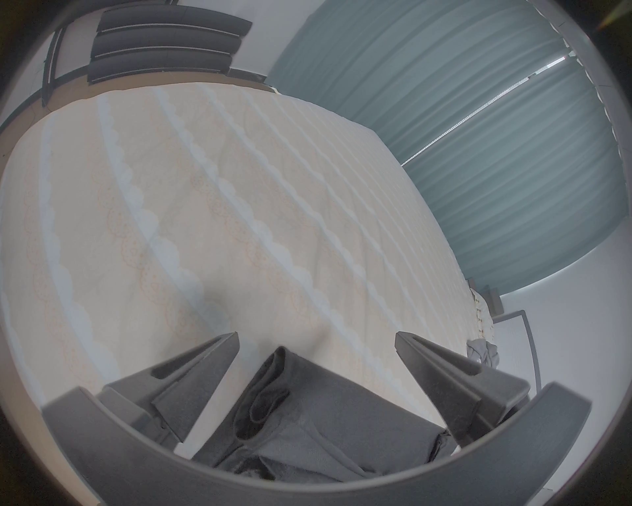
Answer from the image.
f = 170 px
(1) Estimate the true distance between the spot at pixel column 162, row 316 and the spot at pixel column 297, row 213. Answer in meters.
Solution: About 0.160 meters.
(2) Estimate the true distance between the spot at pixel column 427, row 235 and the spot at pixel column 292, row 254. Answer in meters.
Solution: About 0.644 meters.
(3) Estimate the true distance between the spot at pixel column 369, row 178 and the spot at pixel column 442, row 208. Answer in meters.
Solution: About 1.257 meters.
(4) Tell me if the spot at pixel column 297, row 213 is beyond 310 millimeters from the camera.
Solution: no
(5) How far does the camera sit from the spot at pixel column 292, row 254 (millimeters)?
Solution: Looks like 166 millimeters.
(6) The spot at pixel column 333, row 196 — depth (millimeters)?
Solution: Roughly 259 millimeters.
